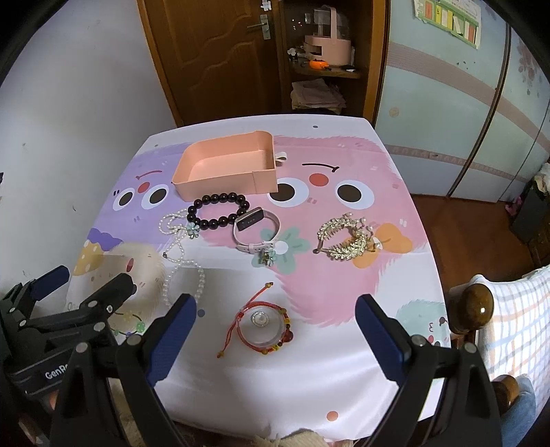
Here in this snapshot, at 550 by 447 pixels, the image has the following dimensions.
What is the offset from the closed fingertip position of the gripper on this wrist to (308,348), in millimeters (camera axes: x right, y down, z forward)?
(36, 88, 80)

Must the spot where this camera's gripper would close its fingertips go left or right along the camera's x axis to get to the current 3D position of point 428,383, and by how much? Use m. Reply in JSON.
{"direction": "right", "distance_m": 0.049}

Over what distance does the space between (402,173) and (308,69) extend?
30.53 inches

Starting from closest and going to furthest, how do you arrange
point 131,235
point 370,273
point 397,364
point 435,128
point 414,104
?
1. point 397,364
2. point 370,273
3. point 131,235
4. point 414,104
5. point 435,128

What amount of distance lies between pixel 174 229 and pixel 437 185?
1488 millimetres

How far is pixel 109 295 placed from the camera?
0.118 meters

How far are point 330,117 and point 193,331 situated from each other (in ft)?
1.849

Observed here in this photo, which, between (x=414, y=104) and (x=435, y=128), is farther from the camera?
(x=435, y=128)

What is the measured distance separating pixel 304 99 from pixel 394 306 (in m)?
1.125

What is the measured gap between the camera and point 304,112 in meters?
1.023

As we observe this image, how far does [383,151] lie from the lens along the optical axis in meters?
0.396

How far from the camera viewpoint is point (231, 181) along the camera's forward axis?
1.034ft

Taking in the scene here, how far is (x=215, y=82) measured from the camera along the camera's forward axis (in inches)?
45.32

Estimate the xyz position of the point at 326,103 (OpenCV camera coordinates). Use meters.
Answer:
(0.278, -0.725, 0.956)

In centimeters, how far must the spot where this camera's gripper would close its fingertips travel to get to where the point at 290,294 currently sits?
12.3

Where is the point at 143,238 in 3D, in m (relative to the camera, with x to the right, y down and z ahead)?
(-0.228, 0.002, 0.312)

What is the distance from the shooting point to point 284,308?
23.7 cm

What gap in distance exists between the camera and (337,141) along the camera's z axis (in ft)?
1.372

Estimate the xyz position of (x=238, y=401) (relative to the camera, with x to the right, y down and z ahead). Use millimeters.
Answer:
(-41, 182, 178)

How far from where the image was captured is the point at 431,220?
1077mm

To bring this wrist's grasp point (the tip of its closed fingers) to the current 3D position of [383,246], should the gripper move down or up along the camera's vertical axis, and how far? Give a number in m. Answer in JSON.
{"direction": "up", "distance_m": 0.023}

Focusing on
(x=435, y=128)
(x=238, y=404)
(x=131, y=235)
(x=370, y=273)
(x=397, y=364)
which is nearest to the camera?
(x=397, y=364)

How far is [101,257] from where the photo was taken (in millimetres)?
297

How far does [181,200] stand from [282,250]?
20.9 cm

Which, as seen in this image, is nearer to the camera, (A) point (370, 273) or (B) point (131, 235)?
(A) point (370, 273)

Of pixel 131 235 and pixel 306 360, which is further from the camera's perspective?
pixel 131 235

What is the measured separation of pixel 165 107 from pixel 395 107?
150.9 cm
